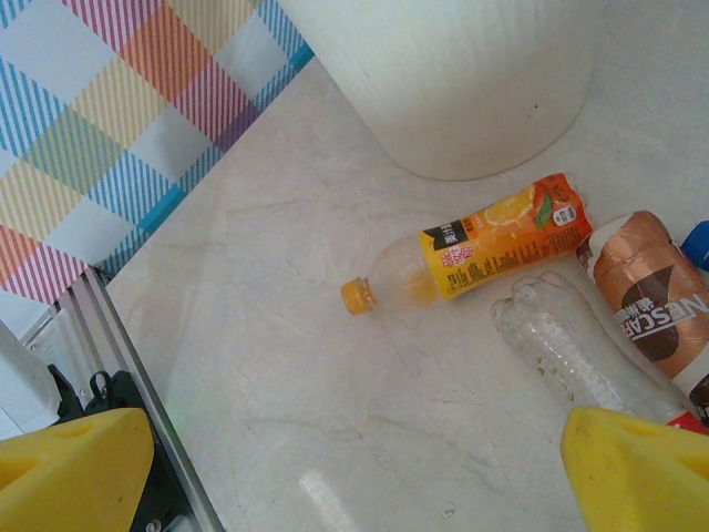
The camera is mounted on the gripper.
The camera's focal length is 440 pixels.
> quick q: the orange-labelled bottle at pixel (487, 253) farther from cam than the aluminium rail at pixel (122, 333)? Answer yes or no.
No.
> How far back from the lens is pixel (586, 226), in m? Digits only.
0.312
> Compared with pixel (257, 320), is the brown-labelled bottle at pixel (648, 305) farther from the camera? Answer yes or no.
No.
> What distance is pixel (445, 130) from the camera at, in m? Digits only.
0.365
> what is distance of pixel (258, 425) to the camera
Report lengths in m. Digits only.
0.417
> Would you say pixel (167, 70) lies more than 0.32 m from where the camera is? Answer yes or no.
Yes.
